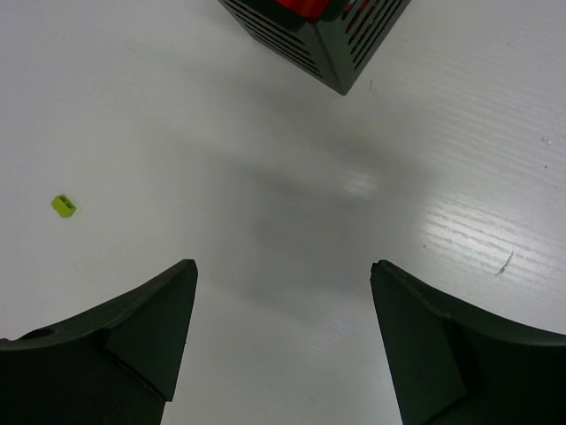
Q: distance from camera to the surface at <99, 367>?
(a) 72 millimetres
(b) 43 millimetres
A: (a) 72 millimetres
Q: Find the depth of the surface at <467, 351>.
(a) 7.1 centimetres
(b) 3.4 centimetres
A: (a) 7.1 centimetres
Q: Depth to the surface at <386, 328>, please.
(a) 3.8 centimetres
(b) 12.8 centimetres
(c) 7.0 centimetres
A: (b) 12.8 centimetres
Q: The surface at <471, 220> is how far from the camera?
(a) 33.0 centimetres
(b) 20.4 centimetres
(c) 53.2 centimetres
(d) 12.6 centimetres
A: (b) 20.4 centimetres
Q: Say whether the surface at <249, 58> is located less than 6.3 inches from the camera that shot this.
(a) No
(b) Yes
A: (a) No
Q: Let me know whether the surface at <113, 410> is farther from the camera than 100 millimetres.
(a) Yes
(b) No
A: (b) No
